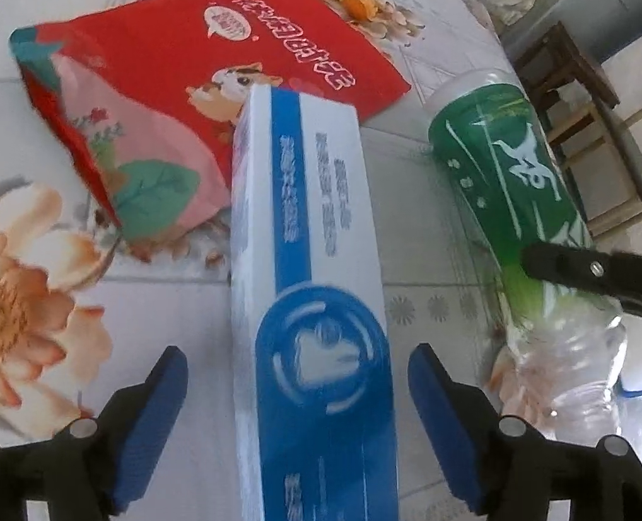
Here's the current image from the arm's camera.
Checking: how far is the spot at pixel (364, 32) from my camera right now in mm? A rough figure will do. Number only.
265

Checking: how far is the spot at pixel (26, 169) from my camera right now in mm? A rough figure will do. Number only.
121

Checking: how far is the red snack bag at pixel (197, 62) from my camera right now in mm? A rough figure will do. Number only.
176

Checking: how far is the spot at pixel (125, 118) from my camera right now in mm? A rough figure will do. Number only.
143

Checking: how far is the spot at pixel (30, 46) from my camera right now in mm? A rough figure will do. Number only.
118

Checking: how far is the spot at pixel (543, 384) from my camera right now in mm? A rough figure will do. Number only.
182

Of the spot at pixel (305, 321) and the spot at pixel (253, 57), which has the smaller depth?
spot at pixel (305, 321)

